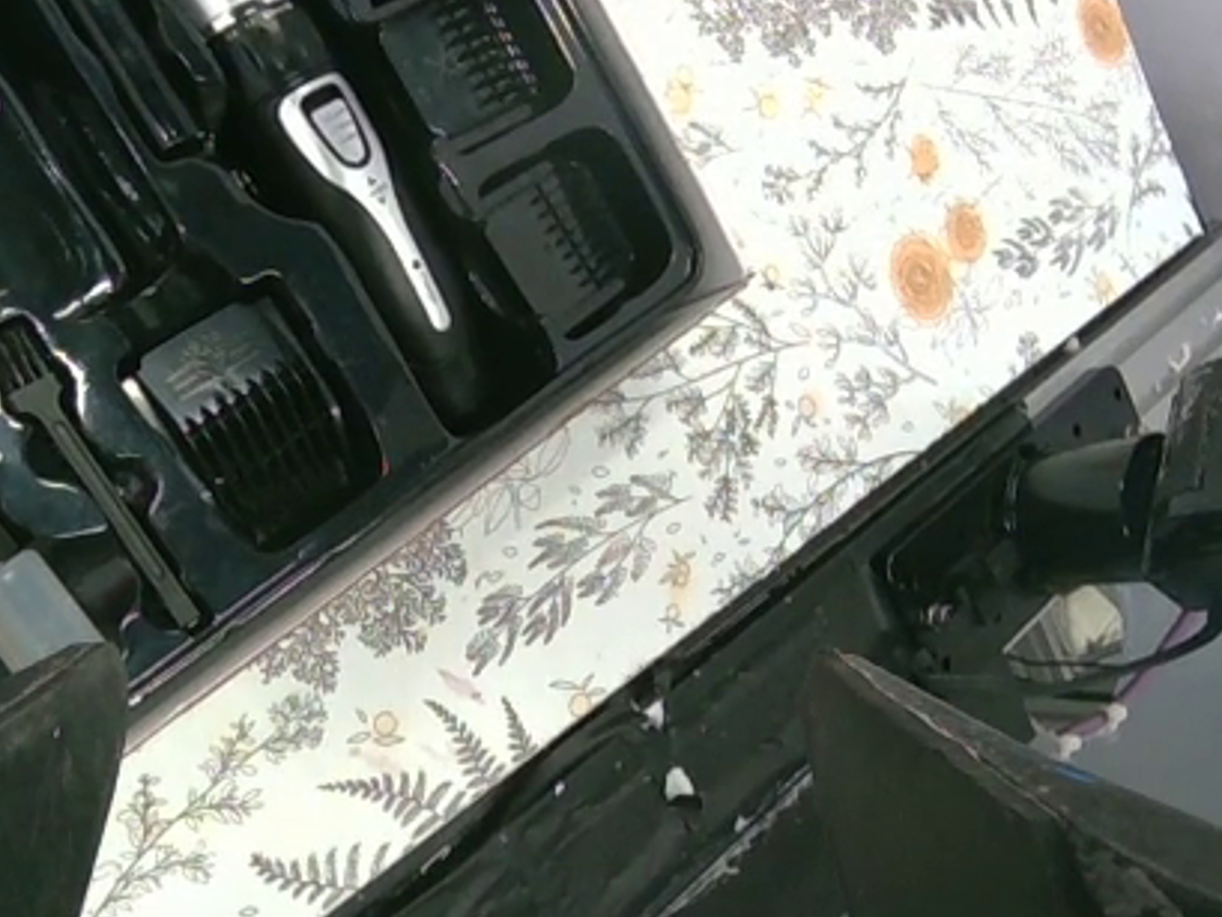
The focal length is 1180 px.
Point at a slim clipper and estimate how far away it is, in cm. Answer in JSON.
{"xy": [309, 141], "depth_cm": 31.4}
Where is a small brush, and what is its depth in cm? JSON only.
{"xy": [31, 386], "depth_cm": 27.2}
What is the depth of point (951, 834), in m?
0.106
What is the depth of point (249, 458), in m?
0.300
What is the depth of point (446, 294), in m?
0.340
